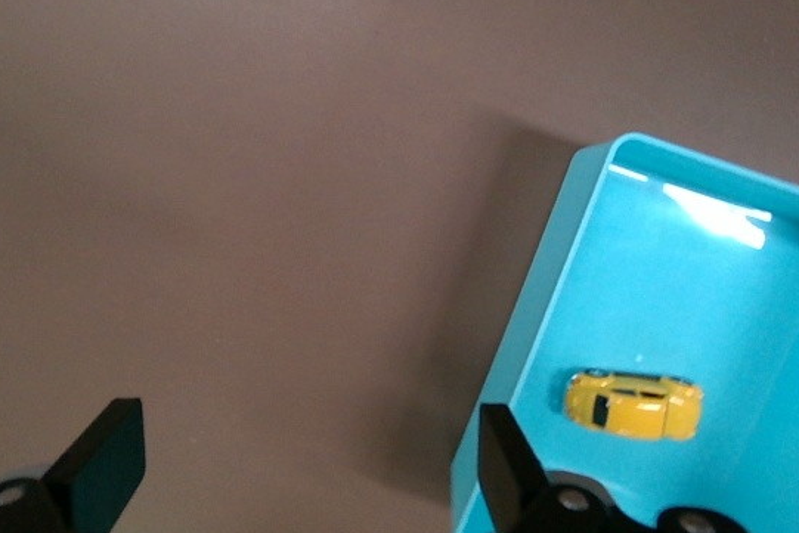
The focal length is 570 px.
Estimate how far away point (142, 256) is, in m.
0.490
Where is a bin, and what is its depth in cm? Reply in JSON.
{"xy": [542, 309], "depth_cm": 38.2}
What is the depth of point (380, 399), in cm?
49.0
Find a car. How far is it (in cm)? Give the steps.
Pixel: (632, 402)
Edge pixels: (564, 400), (701, 412)
Size in pixels = √((701 − 564)² + (412 − 400)²) = 138 px
True size ≈ 10.4 cm
Distance = focal length × true size ÷ size in pixels = 570 × 10.4 ÷ 138 = 43.0 cm
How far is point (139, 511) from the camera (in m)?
0.518
